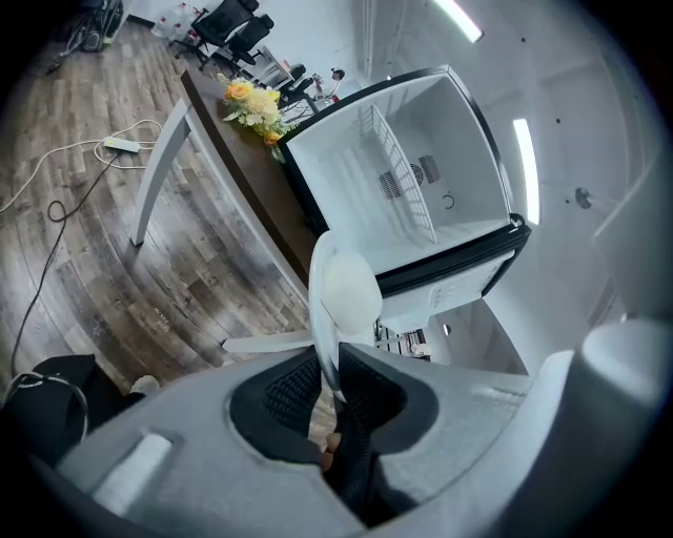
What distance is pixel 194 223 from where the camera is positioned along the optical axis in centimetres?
76.4

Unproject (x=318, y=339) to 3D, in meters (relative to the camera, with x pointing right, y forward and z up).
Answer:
(-0.011, 0.095, -0.046)

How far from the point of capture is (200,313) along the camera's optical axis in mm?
670

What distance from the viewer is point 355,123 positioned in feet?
1.063

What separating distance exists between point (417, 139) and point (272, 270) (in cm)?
128.3

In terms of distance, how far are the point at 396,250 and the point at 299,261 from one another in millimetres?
278

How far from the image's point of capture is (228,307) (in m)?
0.839

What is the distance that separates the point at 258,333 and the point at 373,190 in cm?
106.0

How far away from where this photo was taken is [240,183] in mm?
236

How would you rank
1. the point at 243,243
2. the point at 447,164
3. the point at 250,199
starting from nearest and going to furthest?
the point at 250,199
the point at 447,164
the point at 243,243

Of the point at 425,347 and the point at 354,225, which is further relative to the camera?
the point at 425,347

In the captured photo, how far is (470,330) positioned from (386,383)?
15.523 ft

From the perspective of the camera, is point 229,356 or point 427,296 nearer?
point 427,296

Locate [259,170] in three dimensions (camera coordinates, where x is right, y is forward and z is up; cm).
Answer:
(-14.9, 26.8, 19.1)

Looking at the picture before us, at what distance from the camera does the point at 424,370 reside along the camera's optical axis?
64 mm

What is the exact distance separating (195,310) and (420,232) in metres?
1.062

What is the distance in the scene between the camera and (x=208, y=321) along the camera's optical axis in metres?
0.699

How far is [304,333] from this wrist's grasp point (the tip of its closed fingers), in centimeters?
45.3

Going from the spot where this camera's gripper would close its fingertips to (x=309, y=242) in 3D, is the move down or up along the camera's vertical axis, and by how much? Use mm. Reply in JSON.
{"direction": "up", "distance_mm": 111}

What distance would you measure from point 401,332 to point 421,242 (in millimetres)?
380

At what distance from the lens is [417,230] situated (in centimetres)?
47.7

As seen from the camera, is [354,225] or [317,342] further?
[354,225]

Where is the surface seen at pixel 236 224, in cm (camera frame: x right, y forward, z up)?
(-75.3, 107.8, 32.9)

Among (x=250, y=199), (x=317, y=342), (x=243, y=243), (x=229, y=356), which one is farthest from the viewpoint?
(x=243, y=243)

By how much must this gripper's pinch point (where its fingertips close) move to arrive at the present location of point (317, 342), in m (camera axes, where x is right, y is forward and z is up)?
(-0.019, -0.015, 0.006)

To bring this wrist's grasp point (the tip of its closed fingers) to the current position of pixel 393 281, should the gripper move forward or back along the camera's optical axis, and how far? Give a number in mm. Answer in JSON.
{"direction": "forward", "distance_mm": 237}

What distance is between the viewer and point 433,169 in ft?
1.402
